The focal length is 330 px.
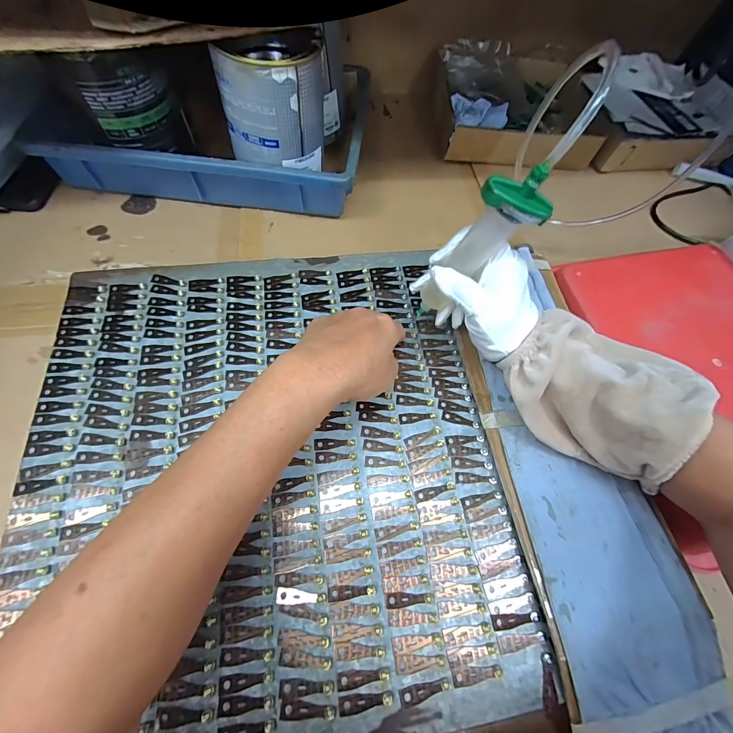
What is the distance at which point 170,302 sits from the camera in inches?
13.01

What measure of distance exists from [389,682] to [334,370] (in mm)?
212

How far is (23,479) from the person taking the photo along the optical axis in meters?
0.254

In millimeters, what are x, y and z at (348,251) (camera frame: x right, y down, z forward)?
(-22, -141, 410)

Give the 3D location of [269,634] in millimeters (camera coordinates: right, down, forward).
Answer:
(-67, 183, 229)

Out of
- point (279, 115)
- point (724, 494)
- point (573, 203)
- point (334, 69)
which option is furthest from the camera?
point (573, 203)

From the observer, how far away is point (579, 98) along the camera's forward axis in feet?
1.696

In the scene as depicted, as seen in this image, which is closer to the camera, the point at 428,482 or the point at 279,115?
the point at 428,482

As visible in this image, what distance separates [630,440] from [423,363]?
170 millimetres

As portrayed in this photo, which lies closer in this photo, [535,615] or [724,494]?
[724,494]

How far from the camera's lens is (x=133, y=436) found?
10.91 inches

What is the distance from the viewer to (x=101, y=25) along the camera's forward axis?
266 mm

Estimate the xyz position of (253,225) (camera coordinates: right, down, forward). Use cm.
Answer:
(-14.0, -17.5, 41.5)

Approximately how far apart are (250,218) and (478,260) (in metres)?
0.300

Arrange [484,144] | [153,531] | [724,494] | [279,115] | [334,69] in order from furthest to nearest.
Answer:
[484,144] → [334,69] → [279,115] → [724,494] → [153,531]

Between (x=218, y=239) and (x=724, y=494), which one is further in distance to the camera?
(x=218, y=239)

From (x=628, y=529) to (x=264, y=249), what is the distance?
1.455ft

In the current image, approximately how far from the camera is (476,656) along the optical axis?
234 millimetres

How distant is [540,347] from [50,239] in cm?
53.2

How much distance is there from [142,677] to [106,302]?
1.029 feet

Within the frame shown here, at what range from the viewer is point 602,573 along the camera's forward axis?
0.820ft

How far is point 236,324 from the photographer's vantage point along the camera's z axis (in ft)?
1.079

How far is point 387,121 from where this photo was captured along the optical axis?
534 millimetres
